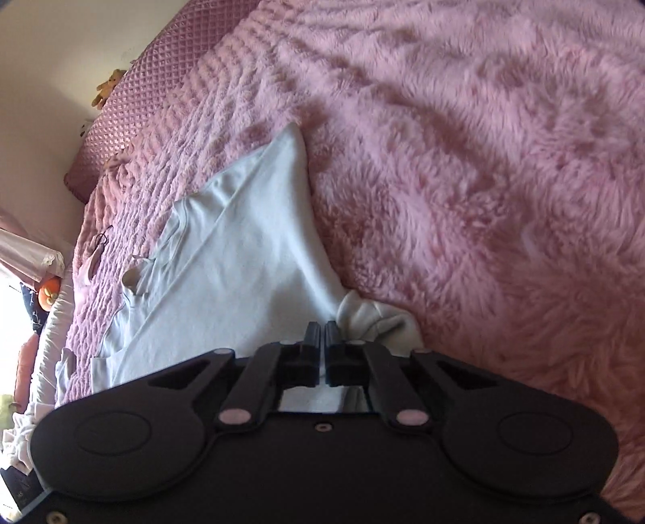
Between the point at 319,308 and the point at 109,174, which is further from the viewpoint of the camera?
the point at 109,174

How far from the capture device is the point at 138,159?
1.235 metres

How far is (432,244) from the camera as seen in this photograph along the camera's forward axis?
112 millimetres

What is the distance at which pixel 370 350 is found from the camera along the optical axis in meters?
0.091

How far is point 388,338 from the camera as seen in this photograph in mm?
112

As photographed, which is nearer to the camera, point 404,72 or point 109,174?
point 404,72

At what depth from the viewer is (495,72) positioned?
115 mm

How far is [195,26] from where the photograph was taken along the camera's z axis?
122.1 centimetres

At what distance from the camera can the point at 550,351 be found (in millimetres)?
67

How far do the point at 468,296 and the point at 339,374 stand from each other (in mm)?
52

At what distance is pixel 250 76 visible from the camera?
1.914 feet

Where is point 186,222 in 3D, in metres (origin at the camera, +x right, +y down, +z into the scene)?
(-0.160, -0.044, 0.322)

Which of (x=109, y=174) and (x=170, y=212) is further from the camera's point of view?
(x=109, y=174)

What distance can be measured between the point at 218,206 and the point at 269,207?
0.323 ft

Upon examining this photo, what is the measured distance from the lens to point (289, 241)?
0.583 ft

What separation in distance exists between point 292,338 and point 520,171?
12.5cm

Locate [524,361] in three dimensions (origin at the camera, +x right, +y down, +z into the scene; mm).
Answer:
(61, 31, 72)

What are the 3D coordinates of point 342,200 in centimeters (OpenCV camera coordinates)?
(1.1, -3.2, 16.2)

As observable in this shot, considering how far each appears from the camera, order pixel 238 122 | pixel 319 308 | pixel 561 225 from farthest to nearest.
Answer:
pixel 238 122
pixel 319 308
pixel 561 225

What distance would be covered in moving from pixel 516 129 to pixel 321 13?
2.344 feet

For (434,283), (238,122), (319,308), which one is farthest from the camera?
(238,122)

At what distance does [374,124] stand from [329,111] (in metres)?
0.070

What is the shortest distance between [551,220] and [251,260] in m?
0.177
